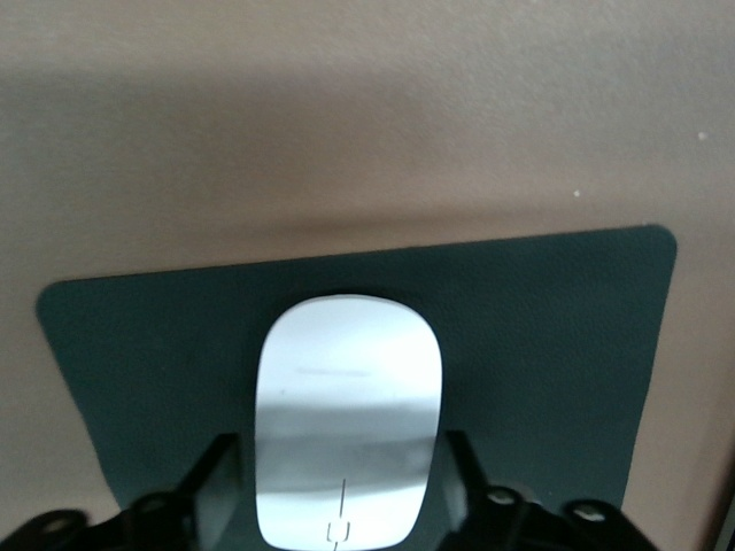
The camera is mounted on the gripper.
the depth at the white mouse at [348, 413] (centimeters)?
Approx. 14.4 centimeters
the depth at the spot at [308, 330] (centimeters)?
Approx. 13.8 centimeters
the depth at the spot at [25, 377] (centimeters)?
Approx. 15.0 centimeters
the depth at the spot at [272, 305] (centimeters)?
Approx. 14.7 centimeters
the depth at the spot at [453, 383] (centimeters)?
Approx. 16.5 centimeters
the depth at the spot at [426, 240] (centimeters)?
Approx. 14.3 centimeters
